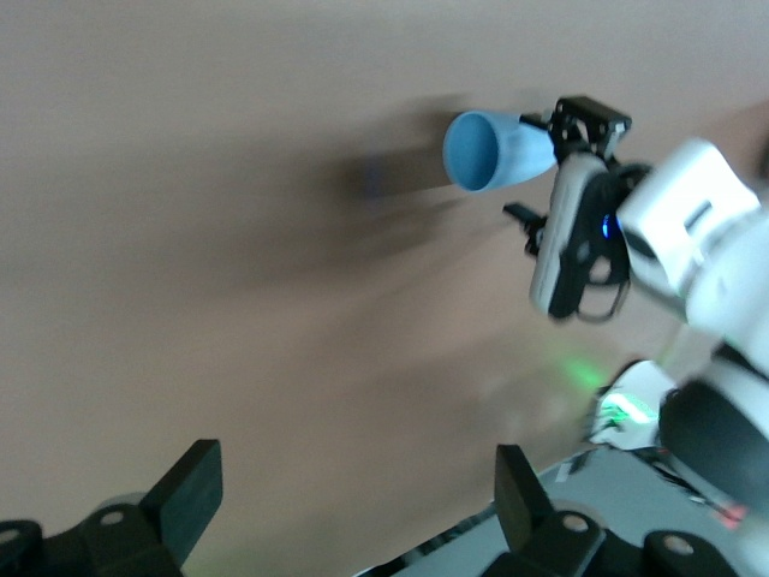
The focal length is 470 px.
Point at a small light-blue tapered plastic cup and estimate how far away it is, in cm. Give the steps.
Location: (493, 150)
Edges: (499, 113), (499, 186)
Size in pixels = 186 - 113 = 73 px
Real size ≈ 6.5 cm
Distance = focal length × real size / size in pixels = 470 × 6.5 / 73 = 41.8 cm
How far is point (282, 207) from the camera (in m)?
0.425
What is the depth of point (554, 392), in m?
0.839
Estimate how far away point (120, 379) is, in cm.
42.4
